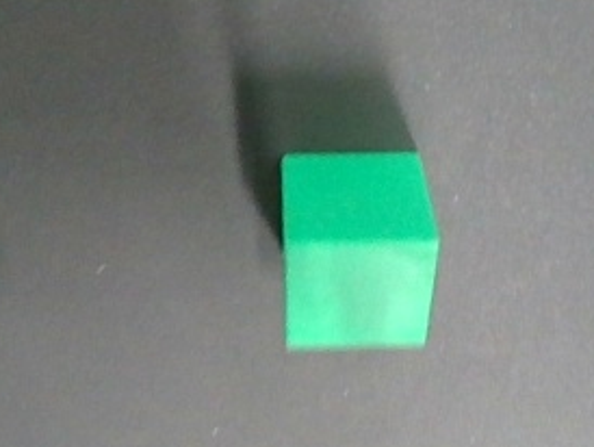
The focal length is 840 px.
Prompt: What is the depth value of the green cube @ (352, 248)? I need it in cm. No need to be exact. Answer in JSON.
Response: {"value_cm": 19}

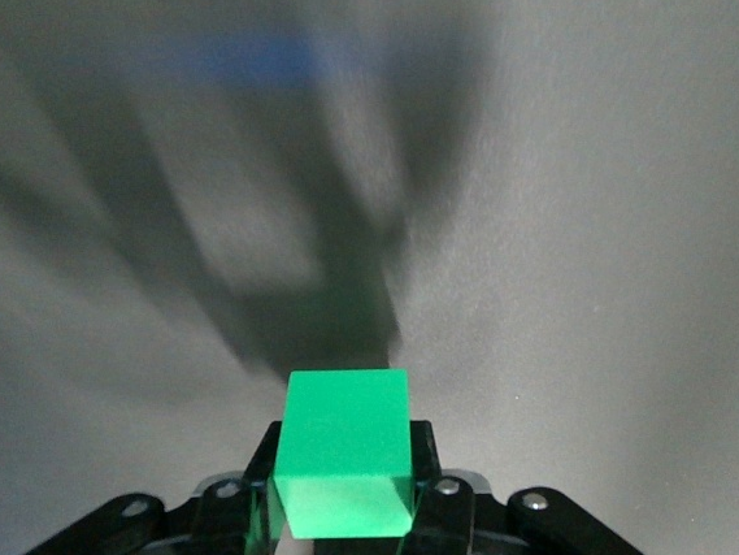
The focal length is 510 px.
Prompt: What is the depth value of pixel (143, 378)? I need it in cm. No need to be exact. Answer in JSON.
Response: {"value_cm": 17}

